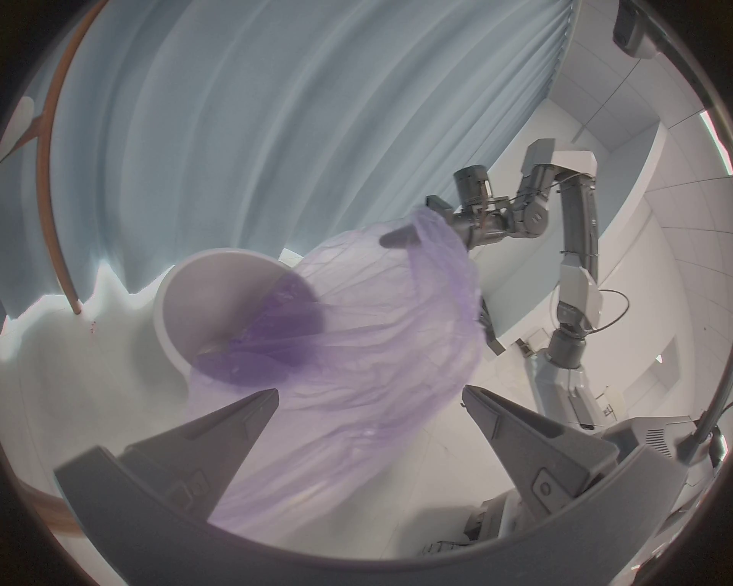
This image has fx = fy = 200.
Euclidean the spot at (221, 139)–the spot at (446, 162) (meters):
1.083
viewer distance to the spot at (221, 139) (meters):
0.249
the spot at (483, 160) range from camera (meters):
1.322
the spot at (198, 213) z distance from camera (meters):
0.325
